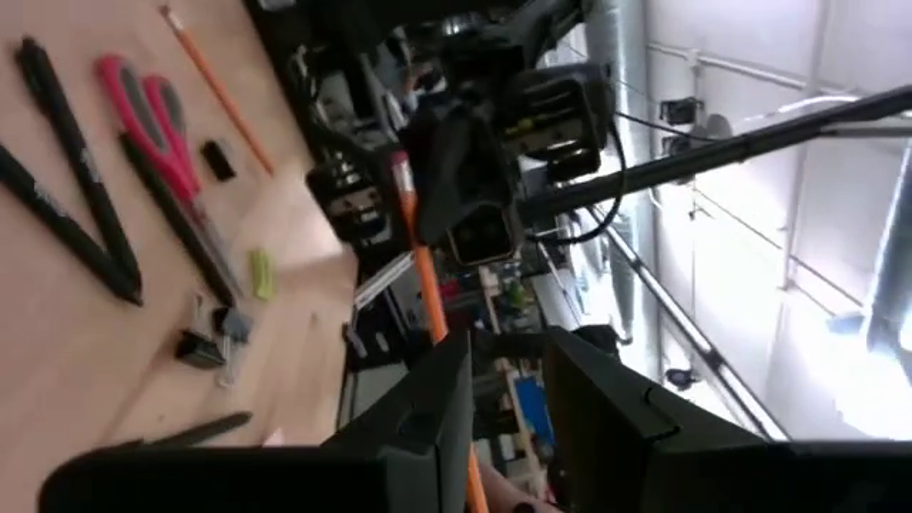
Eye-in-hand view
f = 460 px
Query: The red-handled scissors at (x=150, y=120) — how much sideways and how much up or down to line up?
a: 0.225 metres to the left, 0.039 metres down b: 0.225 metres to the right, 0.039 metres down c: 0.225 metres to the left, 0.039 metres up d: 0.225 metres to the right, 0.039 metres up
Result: c: 0.225 metres to the left, 0.039 metres up
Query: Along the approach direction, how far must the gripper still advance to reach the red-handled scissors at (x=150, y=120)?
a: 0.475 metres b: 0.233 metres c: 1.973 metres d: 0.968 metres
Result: b: 0.233 metres
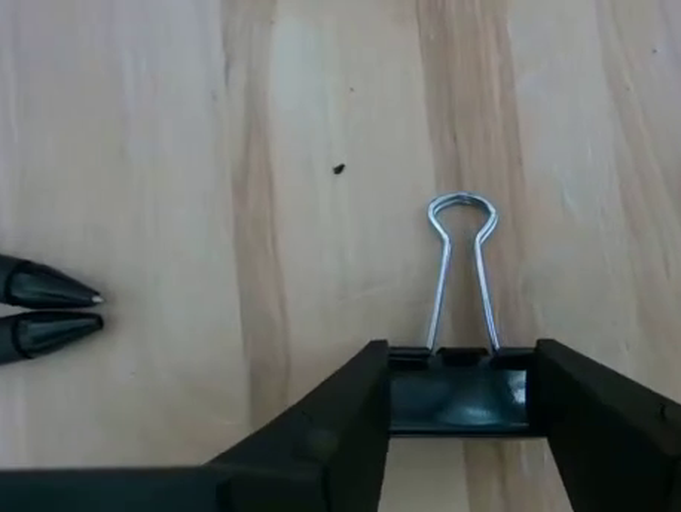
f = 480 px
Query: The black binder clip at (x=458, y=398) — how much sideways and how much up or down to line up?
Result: 0.001 metres to the left, 0.003 metres down.
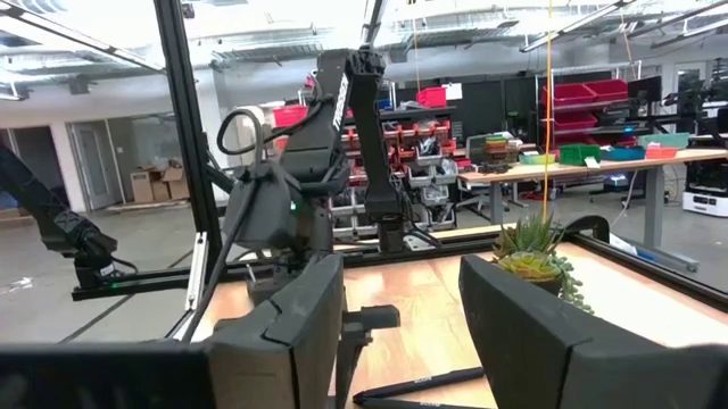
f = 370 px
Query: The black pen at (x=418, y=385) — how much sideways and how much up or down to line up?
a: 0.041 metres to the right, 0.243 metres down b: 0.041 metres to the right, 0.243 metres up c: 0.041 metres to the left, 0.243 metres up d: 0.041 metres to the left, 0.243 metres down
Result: a: 0.041 metres to the right, 0.243 metres down
